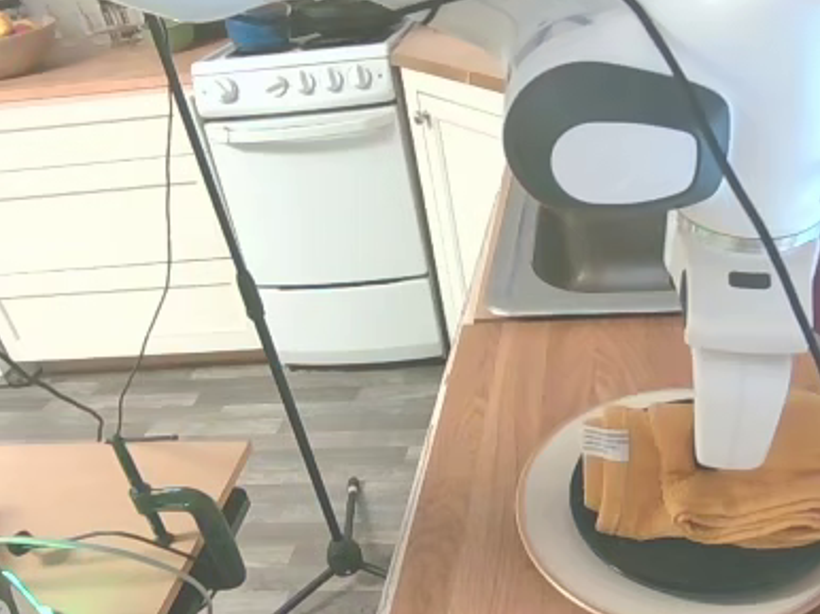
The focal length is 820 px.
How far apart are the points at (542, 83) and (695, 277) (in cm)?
13.2
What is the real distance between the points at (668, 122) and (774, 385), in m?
0.150
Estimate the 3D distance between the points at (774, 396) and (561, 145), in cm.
17.2
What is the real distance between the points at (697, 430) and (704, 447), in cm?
1.2
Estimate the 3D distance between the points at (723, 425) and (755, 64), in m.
0.188
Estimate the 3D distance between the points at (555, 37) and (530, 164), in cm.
6.5
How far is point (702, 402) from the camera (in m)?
0.440
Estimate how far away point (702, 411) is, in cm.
44.3
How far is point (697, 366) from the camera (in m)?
0.436
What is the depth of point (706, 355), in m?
0.436
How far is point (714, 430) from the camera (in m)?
0.448
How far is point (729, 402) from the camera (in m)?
0.437
